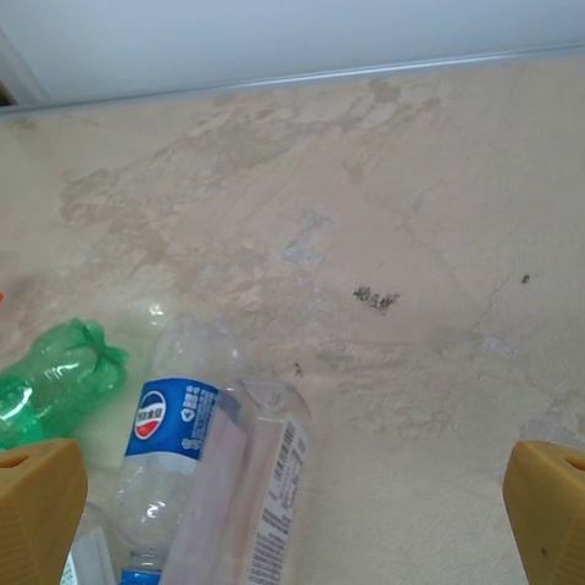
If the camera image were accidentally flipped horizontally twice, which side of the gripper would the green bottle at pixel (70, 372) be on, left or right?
left
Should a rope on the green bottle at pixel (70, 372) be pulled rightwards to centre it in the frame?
yes
